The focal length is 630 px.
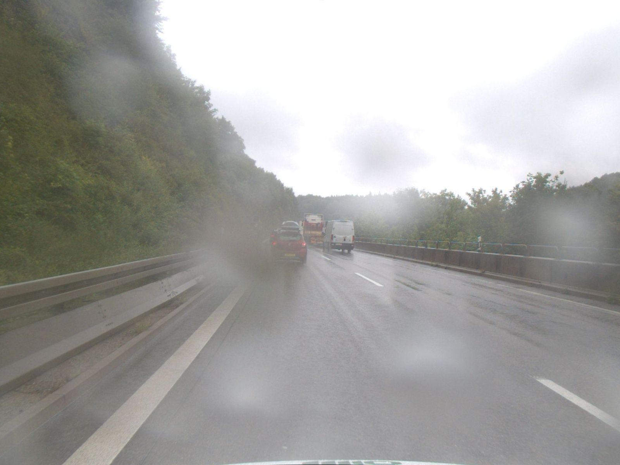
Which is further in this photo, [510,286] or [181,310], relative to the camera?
[510,286]

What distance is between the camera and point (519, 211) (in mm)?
34276

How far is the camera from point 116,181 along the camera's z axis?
2266cm

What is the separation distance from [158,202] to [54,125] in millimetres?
4455

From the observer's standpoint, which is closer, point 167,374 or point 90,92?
point 167,374

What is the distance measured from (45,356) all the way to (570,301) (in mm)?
12381

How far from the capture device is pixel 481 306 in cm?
2698

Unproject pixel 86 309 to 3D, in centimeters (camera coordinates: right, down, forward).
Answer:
(-287, 94, 808)

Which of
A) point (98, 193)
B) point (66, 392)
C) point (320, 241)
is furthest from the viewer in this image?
point (320, 241)

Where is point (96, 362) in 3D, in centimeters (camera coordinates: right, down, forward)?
(-239, 138, 704)

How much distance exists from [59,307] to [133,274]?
3154mm

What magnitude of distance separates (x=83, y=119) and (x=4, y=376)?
2012cm

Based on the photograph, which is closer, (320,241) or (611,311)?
(611,311)

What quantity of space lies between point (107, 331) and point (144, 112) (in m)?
32.2

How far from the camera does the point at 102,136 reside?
76.8 ft

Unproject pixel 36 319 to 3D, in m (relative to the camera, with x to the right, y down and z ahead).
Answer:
(-3.42, 1.03, 7.88)

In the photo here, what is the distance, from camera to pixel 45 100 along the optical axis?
885 inches

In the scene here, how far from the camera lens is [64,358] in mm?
6666

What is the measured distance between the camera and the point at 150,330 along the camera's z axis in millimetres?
8873

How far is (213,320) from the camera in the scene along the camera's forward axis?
1076cm

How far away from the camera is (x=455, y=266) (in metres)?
28.7

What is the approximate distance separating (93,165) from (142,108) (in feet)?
58.9

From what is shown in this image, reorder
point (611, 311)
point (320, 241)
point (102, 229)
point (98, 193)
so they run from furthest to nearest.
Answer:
point (320, 241), point (98, 193), point (102, 229), point (611, 311)
